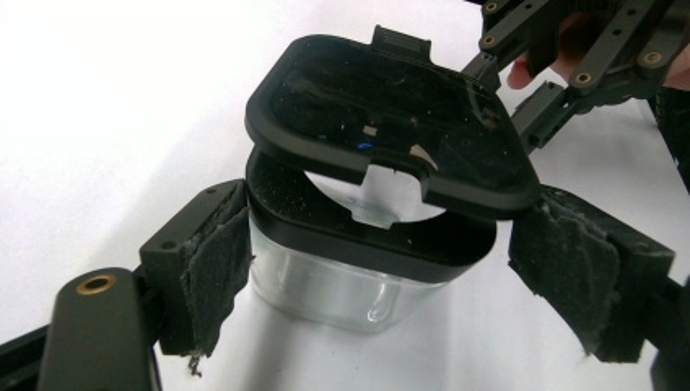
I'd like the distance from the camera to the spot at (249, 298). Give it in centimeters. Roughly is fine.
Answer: 16
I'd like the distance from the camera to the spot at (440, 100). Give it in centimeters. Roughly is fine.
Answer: 10
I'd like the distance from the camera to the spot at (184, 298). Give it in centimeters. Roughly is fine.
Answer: 7
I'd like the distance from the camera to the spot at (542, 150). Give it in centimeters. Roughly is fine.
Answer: 26
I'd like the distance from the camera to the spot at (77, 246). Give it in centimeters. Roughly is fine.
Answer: 16
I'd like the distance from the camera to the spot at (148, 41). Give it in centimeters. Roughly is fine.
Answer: 24
